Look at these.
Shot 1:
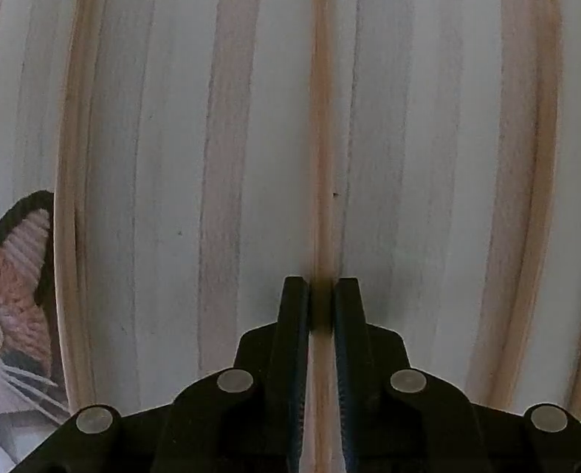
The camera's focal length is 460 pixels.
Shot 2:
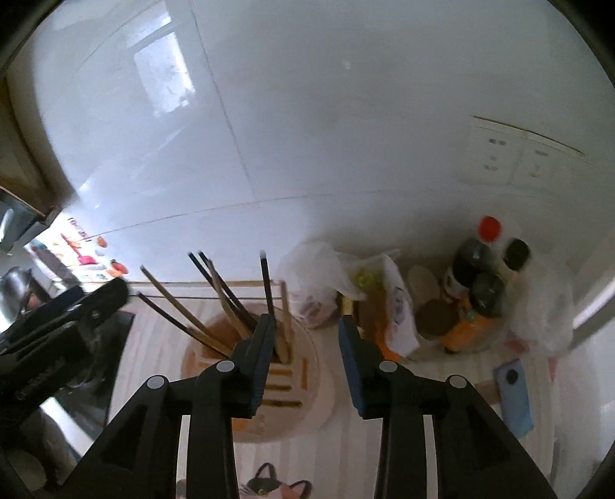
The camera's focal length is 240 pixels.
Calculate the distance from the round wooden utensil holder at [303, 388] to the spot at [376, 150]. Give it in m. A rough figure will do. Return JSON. {"result_m": 0.25}
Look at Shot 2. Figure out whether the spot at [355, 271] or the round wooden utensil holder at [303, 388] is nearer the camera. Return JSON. {"result": "round wooden utensil holder at [303, 388]"}
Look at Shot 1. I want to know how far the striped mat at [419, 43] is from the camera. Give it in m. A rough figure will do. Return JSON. {"result_m": 0.11}
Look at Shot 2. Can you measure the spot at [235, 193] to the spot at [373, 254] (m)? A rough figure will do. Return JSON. {"result_m": 0.23}
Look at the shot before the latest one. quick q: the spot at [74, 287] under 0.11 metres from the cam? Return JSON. {"result": false}
